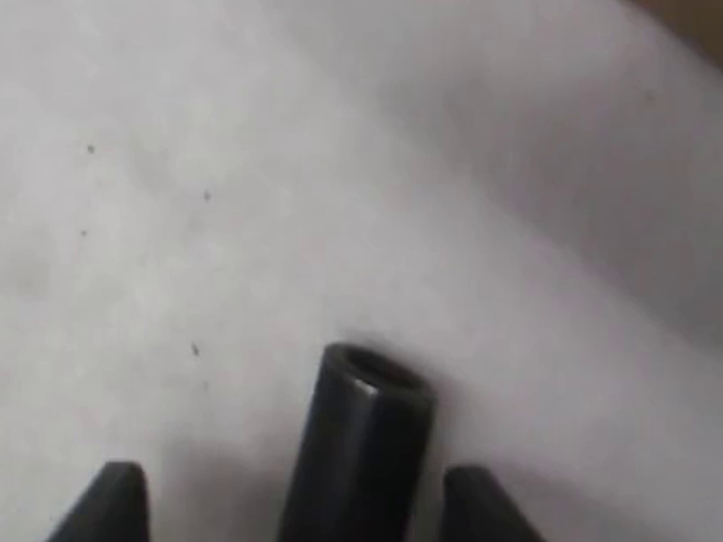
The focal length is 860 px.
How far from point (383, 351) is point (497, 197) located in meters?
0.028

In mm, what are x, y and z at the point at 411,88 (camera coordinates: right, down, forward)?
(7, -26, 122)

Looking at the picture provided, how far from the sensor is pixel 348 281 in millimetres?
126

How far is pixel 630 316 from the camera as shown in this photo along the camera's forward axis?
0.121 metres

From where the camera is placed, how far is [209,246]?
0.127 meters

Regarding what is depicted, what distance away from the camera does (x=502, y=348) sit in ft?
0.407

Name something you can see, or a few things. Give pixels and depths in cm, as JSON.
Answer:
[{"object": "black sleeve", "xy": [353, 497], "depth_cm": 11.1}]

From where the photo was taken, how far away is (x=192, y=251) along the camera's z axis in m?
0.127

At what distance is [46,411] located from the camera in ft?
0.429

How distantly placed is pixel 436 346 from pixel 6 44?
7.6 cm

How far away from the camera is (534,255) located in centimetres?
12.2

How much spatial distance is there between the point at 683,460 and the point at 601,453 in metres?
0.011

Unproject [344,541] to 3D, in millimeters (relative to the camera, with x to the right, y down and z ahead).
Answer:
(-2, 35, 112)

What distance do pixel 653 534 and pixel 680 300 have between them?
1.30 inches

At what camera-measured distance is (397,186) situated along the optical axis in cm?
12.4
